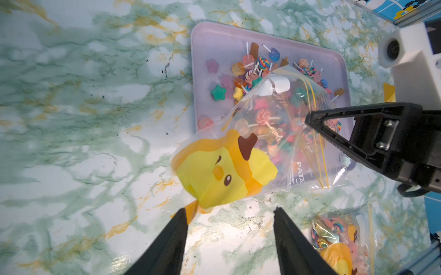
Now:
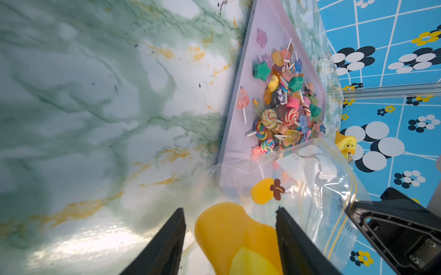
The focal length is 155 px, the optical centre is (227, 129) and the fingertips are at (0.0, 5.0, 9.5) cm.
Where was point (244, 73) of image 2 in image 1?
[204, 103]
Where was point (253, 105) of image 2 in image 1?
[222, 122]
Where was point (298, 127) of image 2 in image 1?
[278, 121]
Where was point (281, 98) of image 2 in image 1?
[246, 105]
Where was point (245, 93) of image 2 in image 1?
[207, 119]
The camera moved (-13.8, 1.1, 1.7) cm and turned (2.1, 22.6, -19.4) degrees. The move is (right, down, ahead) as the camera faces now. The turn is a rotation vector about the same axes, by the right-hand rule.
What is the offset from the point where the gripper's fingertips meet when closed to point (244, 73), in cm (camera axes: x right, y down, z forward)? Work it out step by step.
In image 1: (204, 103)
Lens distortion: small
With the camera's turn undone = (204, 103) rotated by (-2.1, -22.6, 19.4) degrees = (147, 87)
Shift in x = 147 − 244 = -97 px
Pixels from centre = 147 − 227 = -80 px
Depth = (focal length × move right − pixels from centre × move ahead) ÷ shift = (155 × (-13.8) − (-80) × 1.7) ÷ (-97) = (-2139 − (-136)) ÷ (-97) = -2003 ÷ (-97) = 20.6 cm
Right of the camera ≈ 2.2 cm
Down from the camera ≈ -7.0 cm
From the fingertips = (right, down, depth) − fingertips = (2.2, -7.0, 20.6) − (0.0, 5.0, 9.5) = (2.2, -12.0, 11.1) cm
If I closed now, would that point be between the fingertips? no
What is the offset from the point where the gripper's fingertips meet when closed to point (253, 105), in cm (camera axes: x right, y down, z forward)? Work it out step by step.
In image 1: (222, 122)
Lens distortion: small
With the camera's turn undone = (222, 122) rotated by (-2.1, -22.6, 19.4) degrees = (160, 115)
Shift in x = 160 − 253 = -93 px
Pixels from centre = 160 − 227 = -67 px
Depth = (focal length × move right − pixels from centre × move ahead) ÷ shift = (155 × (-13.8) − (-67) × 1.7) ÷ (-93) = (-2139 − (-113.9)) ÷ (-93) = -2025.1 ÷ (-93) = 21.8 cm
Right of the camera ≈ 3.6 cm
Down from the camera ≈ -3.1 cm
From the fingertips = (right, down, depth) − fingertips = (3.6, -3.1, 21.8) − (0.0, 5.0, 9.5) = (3.6, -8.1, 12.3) cm
If I closed now, would that point be between the fingertips? no
